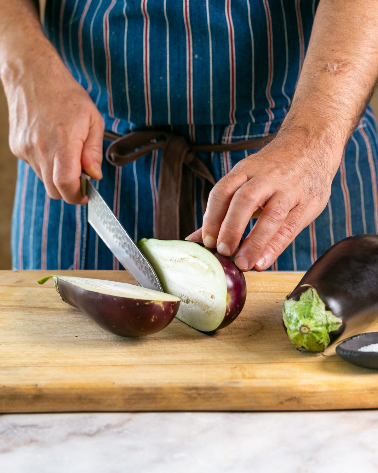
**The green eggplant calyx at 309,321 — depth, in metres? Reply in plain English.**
It's 0.766 m away.

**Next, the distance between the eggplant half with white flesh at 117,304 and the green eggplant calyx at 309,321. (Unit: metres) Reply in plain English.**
Around 0.199 m.

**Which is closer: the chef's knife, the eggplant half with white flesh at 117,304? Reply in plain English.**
The eggplant half with white flesh is closer to the camera.

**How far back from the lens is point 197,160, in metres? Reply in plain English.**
Approximately 1.149 m.

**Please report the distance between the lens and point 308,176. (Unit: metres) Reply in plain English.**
0.873 m or so.

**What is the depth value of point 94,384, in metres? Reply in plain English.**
Estimated at 0.746 m.

